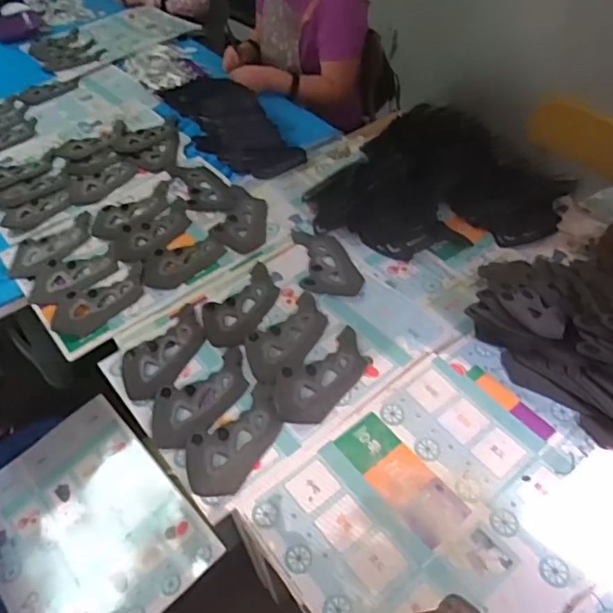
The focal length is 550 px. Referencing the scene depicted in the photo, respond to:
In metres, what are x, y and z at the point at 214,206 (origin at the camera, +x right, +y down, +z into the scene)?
(-0.225, -0.246, 1.337)

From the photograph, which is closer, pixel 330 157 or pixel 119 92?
pixel 330 157

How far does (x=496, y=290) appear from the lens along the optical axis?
1042 mm

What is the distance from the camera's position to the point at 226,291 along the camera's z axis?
113.7cm

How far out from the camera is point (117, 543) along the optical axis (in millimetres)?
1170

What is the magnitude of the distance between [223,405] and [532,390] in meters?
0.539

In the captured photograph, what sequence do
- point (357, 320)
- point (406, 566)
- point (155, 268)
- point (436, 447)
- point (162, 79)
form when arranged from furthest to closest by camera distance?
point (162, 79) → point (155, 268) → point (357, 320) → point (436, 447) → point (406, 566)

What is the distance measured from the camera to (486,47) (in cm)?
218.1

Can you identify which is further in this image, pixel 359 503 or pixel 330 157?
pixel 330 157

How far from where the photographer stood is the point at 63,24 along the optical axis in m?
2.258

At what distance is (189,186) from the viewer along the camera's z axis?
55.06 inches

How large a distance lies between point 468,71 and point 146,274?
70.30 inches

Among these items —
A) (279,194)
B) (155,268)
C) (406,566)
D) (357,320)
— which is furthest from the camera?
(279,194)

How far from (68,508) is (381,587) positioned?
0.817 m

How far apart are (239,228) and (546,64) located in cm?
138.9

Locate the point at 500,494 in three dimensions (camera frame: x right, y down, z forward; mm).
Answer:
(293, 284, 825)

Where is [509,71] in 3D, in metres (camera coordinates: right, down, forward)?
(0.791, -0.915, 2.127)

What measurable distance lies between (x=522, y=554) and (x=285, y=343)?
515 mm

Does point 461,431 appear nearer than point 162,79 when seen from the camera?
Yes

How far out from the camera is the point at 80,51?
2058mm

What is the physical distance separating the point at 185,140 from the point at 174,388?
2.784 feet

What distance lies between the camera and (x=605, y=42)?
1.708 m

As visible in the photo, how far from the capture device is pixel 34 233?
1301 millimetres
